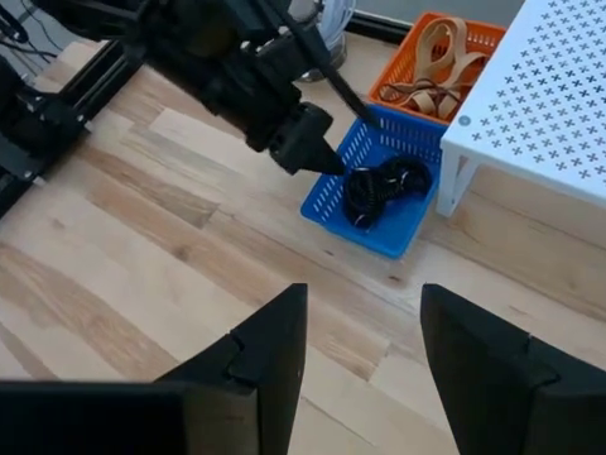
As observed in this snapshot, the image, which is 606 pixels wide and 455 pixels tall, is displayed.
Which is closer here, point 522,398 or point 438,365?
point 522,398

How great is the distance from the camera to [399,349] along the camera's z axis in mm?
392

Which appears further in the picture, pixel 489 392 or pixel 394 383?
pixel 394 383

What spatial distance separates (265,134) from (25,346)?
1.297 feet

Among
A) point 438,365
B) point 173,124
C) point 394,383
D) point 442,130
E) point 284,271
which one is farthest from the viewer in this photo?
point 173,124

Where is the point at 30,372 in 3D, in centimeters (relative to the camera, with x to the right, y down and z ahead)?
(-31.2, 16.6, 48.4)

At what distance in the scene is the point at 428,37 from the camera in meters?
0.501

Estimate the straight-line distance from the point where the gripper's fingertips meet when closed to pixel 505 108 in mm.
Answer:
281

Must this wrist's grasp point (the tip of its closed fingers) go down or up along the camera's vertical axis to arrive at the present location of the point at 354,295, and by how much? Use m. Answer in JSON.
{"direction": "down", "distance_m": 0.052}

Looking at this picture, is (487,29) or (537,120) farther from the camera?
(487,29)

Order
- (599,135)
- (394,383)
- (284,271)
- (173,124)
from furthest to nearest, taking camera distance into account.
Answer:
1. (173,124)
2. (284,271)
3. (394,383)
4. (599,135)

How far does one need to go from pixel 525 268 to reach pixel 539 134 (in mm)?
151

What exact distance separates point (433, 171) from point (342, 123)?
140mm

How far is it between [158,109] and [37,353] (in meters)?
0.361

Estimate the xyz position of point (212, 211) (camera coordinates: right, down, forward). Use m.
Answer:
(-0.111, -0.019, 0.517)

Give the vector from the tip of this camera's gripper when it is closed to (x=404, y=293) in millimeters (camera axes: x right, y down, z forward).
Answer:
(87, 49, 305)

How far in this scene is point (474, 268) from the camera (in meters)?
0.406

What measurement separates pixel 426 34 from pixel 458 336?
0.508 m

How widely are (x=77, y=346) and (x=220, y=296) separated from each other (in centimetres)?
17.8

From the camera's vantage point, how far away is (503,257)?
0.404 meters

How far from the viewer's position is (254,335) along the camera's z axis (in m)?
0.074

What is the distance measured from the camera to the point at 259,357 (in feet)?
0.215

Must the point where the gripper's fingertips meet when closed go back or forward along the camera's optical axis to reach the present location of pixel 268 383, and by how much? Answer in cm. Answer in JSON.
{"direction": "back", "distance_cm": 4.4}

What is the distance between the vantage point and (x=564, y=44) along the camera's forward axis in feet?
1.084

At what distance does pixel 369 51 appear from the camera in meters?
0.569

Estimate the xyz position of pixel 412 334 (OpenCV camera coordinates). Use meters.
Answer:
(0.107, 0.105, 0.395)

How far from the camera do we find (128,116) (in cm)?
63.3
